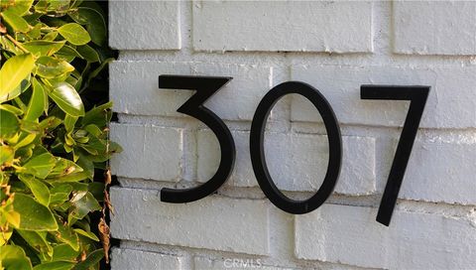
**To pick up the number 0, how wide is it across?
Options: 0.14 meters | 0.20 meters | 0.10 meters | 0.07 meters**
0.10 meters

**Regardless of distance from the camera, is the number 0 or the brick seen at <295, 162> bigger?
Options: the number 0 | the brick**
the brick

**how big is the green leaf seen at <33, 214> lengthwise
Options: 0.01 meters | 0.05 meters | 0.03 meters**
0.05 meters

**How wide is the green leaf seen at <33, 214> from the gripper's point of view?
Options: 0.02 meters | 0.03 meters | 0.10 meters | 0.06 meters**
0.03 meters

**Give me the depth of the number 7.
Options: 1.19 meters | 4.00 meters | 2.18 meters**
1.19 meters

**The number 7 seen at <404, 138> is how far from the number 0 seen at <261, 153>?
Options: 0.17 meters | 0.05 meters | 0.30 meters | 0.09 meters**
0.17 meters

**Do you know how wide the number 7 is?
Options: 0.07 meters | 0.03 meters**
0.07 meters

